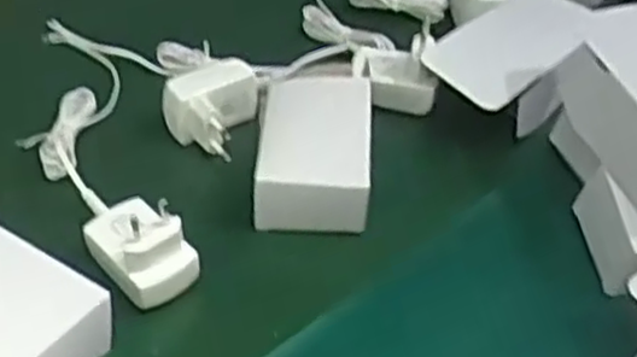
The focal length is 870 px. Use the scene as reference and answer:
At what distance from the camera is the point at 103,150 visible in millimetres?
575

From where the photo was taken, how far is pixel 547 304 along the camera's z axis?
1.554 feet

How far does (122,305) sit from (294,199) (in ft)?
0.376

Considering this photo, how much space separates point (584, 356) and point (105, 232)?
26.0 centimetres

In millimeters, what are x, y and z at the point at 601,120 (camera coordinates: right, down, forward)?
(160, -33, 503)

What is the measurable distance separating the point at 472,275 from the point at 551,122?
0.152 meters

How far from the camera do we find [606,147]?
0.498 meters

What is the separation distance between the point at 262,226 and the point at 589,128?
7.83 inches

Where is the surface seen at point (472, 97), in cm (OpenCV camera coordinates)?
(9.7, -5.1, 55.6)

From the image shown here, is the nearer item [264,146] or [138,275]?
[138,275]

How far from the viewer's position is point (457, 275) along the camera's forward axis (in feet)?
1.611

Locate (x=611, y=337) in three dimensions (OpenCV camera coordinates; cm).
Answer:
(14.9, 8.1, 44.9)

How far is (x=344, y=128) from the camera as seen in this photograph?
0.518 metres

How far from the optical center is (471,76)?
0.590m

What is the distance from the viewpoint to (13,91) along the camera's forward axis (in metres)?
0.603

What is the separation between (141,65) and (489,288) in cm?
29.0

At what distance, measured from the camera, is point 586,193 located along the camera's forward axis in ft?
1.710

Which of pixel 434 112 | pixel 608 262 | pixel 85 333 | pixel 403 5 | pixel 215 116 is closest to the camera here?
pixel 85 333

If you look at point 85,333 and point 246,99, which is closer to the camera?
point 85,333

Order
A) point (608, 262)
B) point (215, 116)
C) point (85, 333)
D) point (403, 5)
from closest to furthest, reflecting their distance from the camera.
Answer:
1. point (85, 333)
2. point (608, 262)
3. point (215, 116)
4. point (403, 5)

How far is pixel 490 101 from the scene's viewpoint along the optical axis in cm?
56.4

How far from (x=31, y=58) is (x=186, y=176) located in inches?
6.62
